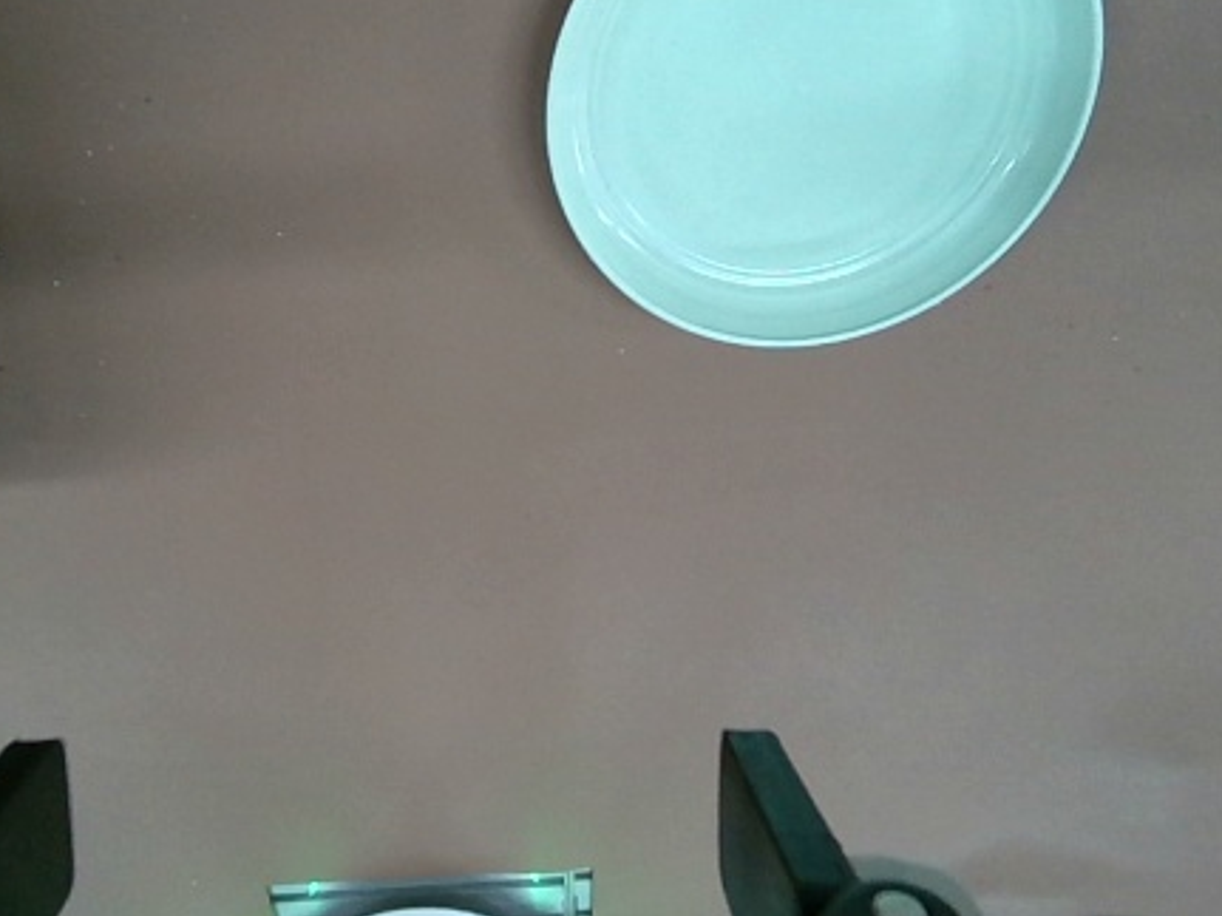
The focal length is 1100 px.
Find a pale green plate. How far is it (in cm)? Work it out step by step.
Position in the image: (823, 75)
Opposite edges: (551, 76), (1095, 76)
Size in the image = 1095 - 551 = 544 px
Physical size ~ 19.6 cm
Distance = focal length * physical size / size in the image = 1100 * 19.6 / 544 = 39.6 cm
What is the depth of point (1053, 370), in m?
0.481
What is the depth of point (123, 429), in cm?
48.5
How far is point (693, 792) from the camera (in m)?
0.622
